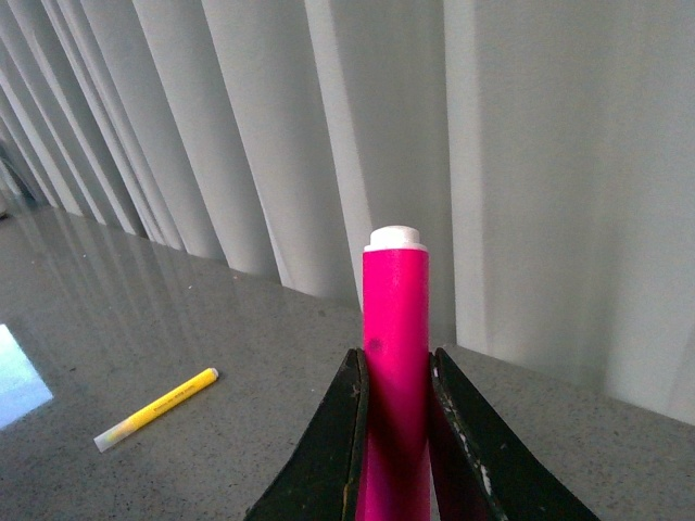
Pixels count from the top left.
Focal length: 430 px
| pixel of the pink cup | no pink cup in this image |
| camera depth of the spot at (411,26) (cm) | 38.0 |
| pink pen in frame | yes |
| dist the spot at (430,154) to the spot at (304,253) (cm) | 24.3 |
